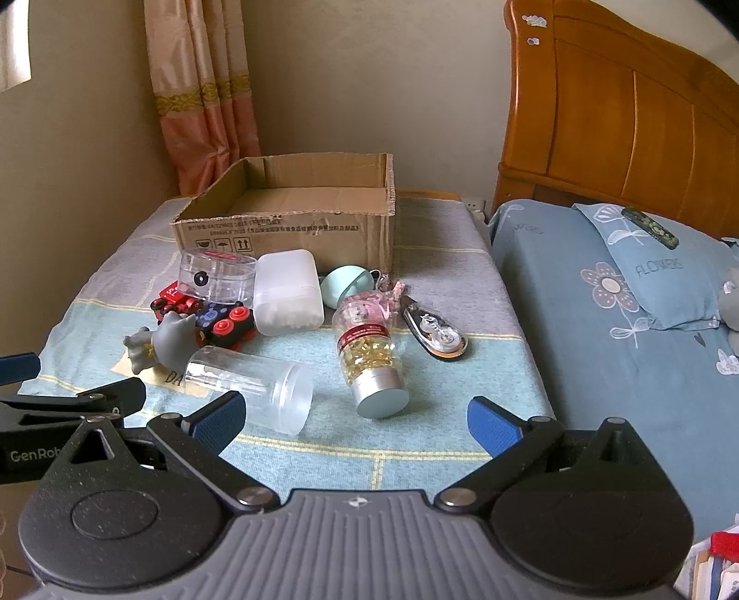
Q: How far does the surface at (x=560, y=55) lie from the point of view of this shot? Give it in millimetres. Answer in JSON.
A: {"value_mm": 613}
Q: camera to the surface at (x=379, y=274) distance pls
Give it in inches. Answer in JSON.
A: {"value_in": 14.8}
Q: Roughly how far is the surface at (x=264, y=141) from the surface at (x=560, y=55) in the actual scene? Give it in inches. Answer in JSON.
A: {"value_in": 36.6}
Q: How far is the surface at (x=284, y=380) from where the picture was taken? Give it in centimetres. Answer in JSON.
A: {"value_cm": 21.8}
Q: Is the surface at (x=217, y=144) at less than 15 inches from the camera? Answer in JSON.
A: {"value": false}
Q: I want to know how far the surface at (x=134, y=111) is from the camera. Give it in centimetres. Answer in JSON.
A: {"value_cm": 58.8}
